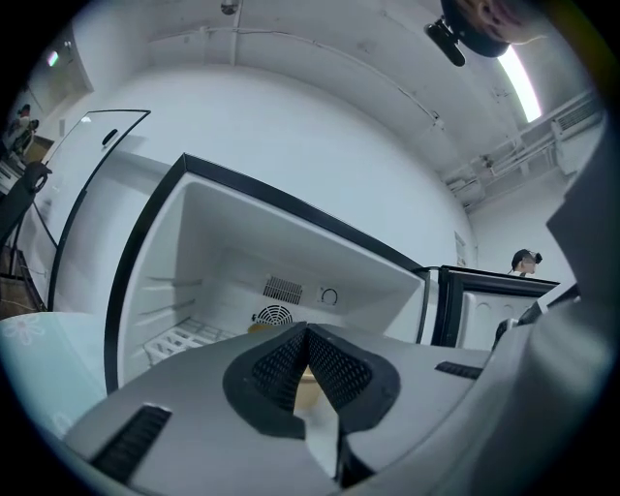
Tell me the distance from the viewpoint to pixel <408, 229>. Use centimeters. 93.7
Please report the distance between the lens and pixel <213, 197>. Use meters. 0.129
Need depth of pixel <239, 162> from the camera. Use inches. 25.4
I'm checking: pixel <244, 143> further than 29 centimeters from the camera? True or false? True.
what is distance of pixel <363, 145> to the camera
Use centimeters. 104.7
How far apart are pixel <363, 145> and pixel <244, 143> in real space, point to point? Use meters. 0.939
